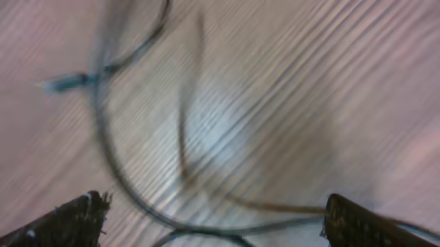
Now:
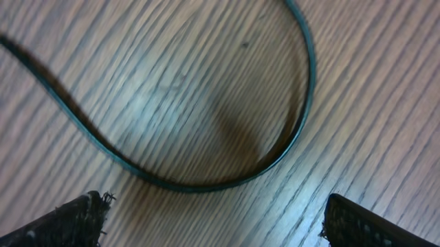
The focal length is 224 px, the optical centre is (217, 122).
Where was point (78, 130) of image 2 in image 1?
out of view
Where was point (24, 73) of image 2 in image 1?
out of view
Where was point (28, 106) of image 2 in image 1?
out of view
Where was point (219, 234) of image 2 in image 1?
out of view
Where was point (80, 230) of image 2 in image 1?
on the gripper
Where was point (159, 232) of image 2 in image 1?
out of view
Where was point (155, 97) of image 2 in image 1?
out of view
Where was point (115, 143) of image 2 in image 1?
out of view
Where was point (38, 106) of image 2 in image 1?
out of view
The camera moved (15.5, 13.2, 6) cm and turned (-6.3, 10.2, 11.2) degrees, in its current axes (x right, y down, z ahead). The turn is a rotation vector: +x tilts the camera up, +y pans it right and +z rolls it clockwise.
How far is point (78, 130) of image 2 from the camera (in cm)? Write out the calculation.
Same point in image 1: out of view, so can't triangulate
Depth ≈ 13.4 cm
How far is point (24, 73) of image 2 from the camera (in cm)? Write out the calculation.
Same point in image 1: out of view, so can't triangulate
Depth ≈ 13.0 cm
